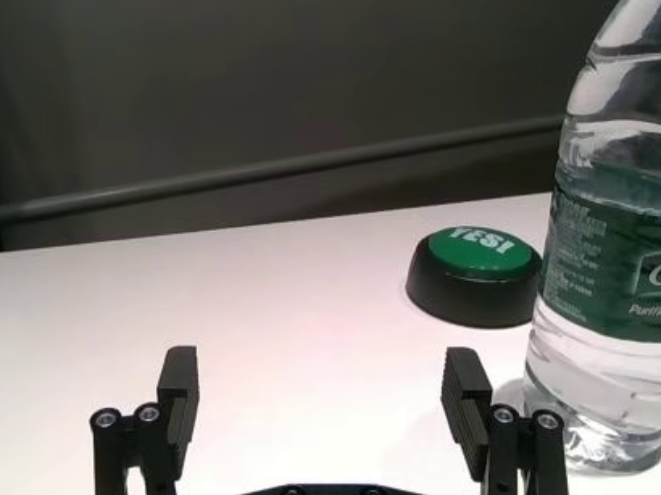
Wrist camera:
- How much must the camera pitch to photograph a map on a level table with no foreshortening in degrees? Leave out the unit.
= 64
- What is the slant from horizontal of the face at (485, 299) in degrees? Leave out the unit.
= 82
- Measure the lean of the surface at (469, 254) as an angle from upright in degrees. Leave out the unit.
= 75
